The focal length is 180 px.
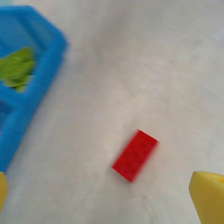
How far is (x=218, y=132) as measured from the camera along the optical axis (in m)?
0.253

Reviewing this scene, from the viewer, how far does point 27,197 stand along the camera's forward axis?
271mm

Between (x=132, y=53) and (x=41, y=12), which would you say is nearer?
(x=132, y=53)

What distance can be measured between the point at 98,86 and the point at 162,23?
0.573ft

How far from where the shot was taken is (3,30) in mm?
368

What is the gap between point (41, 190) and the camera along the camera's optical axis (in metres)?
0.271

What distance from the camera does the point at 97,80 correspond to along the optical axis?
1.101ft

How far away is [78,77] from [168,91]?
6.50 inches

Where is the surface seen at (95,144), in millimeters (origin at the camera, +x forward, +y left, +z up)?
(284, 26, -50)

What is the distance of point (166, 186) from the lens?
0.781ft

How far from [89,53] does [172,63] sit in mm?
163

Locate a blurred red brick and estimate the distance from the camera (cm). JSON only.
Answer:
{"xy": [135, 154], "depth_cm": 24.2}

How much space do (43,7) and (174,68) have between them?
0.405m

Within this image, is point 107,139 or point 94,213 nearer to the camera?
point 94,213

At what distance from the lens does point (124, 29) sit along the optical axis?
14.79 inches

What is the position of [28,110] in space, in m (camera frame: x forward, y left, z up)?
(0.298, 0.140, 0.002)

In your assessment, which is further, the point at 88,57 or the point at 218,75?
the point at 88,57

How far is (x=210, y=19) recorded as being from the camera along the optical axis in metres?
0.336
